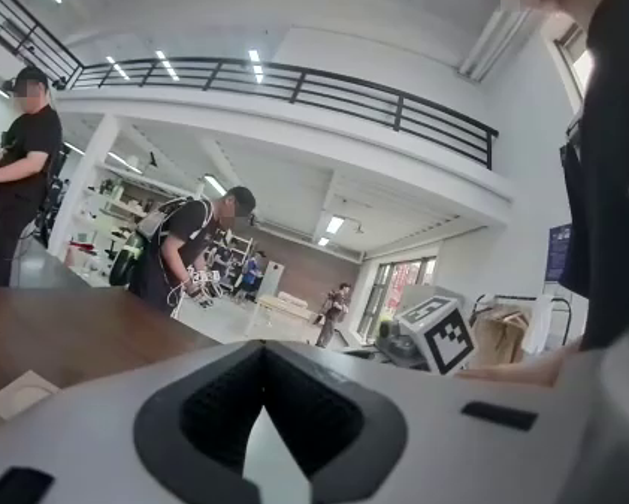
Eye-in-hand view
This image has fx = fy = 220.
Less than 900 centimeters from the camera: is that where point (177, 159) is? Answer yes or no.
yes

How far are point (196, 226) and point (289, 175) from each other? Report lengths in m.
about 2.541 meters

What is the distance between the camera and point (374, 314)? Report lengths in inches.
about 230.1 inches

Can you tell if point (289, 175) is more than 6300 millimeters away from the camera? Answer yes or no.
no

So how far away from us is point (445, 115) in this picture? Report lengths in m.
about 2.484 meters

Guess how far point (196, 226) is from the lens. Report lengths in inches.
about 49.3 inches

